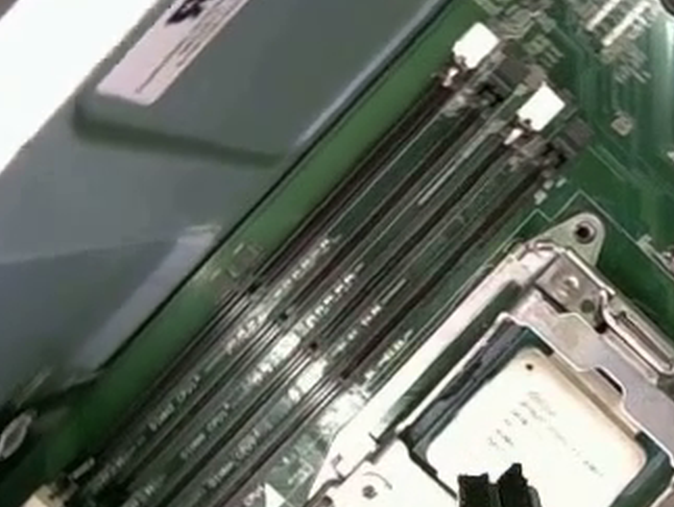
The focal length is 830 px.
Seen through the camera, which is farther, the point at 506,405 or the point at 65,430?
the point at 65,430

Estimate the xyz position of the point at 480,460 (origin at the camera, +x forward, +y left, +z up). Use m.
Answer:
(0.197, -0.035, -0.050)

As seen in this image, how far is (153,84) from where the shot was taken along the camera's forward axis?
0.331ft

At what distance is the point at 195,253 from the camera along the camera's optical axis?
204 millimetres

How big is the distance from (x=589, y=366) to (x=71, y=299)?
0.377 ft

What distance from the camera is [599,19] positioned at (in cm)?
19.4

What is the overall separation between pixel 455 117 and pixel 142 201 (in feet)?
0.287

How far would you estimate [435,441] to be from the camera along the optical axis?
0.200m

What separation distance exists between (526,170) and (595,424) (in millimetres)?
63

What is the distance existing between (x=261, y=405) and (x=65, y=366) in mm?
46

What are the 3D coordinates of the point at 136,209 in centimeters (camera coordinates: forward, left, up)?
(13.7, 3.1, 0.7)

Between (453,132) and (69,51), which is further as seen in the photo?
(453,132)

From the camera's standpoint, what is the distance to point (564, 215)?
19.8 centimetres

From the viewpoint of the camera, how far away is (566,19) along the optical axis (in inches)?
7.67

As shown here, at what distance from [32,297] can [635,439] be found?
0.452 ft

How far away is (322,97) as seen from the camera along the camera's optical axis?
181 millimetres

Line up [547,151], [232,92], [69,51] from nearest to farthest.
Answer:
[69,51] < [232,92] < [547,151]

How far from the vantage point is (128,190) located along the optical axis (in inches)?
4.95

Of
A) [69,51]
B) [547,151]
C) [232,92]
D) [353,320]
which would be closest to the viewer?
[69,51]

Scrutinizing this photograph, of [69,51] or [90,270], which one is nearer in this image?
[69,51]

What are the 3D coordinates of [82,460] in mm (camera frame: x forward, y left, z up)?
(216, 62, -51)

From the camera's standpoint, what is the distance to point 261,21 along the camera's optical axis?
0.370 ft

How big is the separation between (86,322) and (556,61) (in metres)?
0.122
